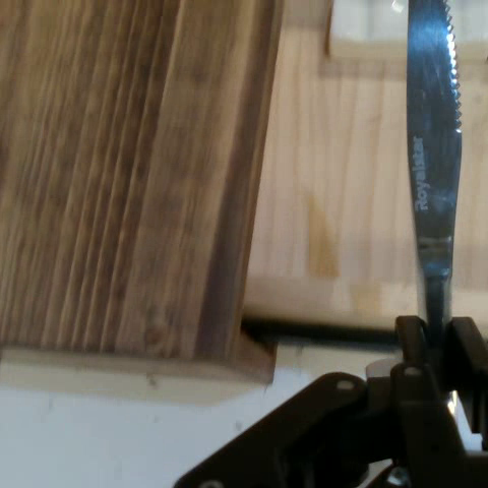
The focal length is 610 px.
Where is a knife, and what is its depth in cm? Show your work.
Location: (432, 78)
Edges: (409, 173), (458, 172)
Apparent size = sqrt((458 - 409)^2 + (173 - 172)^2) = 49 px
True size: about 1.3 cm
Distance = focal length * true size / apparent size = 610 * 1.3 / 49 = 16.2 cm
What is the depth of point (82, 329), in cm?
26.5
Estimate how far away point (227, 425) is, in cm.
37.5
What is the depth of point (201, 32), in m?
0.30
